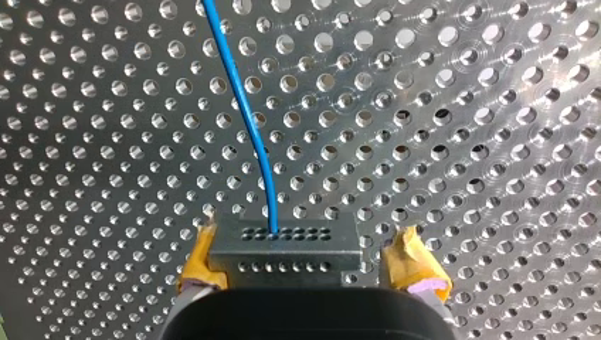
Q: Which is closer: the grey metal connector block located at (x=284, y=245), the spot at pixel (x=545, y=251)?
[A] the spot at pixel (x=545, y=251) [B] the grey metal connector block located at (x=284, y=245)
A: B
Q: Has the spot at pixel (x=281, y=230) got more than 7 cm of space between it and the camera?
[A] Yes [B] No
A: A
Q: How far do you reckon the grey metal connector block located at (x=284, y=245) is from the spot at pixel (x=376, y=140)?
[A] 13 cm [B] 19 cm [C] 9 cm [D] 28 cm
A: A
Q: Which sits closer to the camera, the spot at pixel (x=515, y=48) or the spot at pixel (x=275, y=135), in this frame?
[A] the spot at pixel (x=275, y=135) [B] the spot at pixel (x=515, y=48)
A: B
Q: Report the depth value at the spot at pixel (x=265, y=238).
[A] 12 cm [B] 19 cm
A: A
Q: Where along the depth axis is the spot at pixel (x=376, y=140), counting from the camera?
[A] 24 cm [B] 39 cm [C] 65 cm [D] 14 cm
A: A
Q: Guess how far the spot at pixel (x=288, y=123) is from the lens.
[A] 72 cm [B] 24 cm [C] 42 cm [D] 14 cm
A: B
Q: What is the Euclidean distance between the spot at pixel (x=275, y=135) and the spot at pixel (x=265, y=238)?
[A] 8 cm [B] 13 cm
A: B
